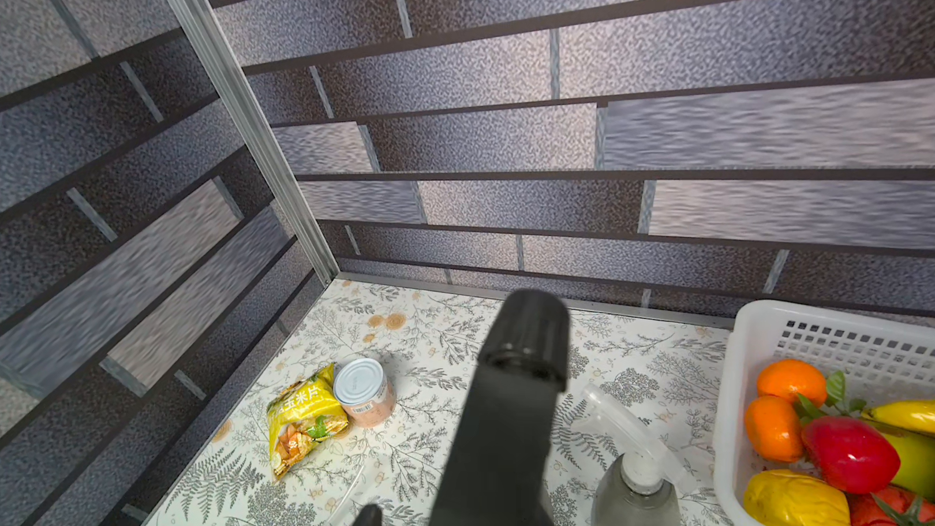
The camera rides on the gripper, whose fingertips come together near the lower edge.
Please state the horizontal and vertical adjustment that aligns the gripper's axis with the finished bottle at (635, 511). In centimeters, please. 15.3 cm right, 19.7 cm down
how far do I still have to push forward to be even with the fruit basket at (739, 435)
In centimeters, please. 22.4 cm
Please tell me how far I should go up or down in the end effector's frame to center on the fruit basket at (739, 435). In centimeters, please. 18.7 cm down
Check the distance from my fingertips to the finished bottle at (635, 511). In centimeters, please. 29.3 cm
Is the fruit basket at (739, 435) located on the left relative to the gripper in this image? no
